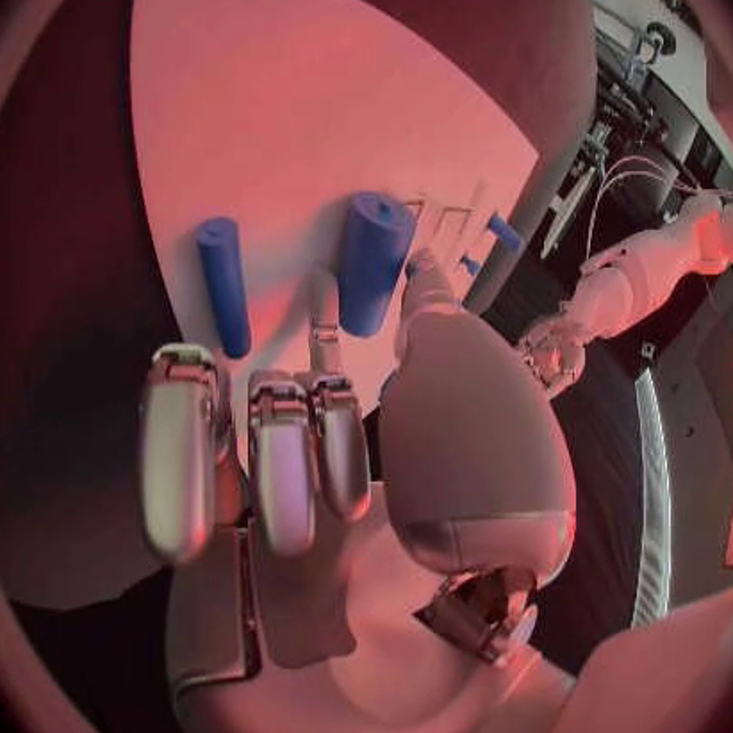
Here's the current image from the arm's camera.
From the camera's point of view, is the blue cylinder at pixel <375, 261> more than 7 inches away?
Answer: no
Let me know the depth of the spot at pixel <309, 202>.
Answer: around 3.5 inches
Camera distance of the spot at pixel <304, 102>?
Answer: around 2.4 inches
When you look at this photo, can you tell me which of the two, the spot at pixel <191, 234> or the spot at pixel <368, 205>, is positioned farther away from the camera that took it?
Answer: the spot at pixel <368, 205>
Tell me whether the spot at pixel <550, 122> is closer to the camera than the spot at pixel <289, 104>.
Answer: no
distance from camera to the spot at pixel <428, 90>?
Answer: around 3.2 inches
